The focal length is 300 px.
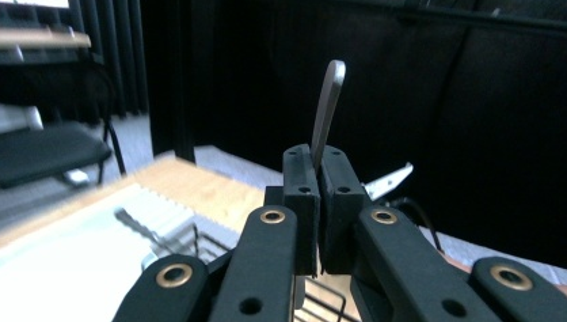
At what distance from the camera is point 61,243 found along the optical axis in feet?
1.448

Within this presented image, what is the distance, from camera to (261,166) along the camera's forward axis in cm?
154.0

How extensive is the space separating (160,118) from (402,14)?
3.751 ft

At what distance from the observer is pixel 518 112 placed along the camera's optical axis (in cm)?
98.6

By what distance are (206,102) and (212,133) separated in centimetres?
18.7

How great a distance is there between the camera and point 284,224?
0.229 ft

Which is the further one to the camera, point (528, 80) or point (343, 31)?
point (343, 31)

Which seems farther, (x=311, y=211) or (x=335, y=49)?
(x=335, y=49)

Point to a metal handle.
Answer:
[327, 113]

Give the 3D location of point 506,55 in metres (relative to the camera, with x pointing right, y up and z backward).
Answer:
(0.724, 0.343, -0.947)

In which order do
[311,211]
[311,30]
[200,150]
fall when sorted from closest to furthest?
[311,211] → [311,30] → [200,150]

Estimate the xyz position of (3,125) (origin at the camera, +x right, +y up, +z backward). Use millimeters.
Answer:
(-1421, 179, -1483)

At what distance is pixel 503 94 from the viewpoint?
3.241ft

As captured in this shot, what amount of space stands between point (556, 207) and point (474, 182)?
26.3 cm

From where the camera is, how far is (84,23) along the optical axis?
1842 millimetres

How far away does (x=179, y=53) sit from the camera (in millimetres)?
1314

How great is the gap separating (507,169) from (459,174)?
0.155 metres

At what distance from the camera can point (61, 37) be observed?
1324 mm
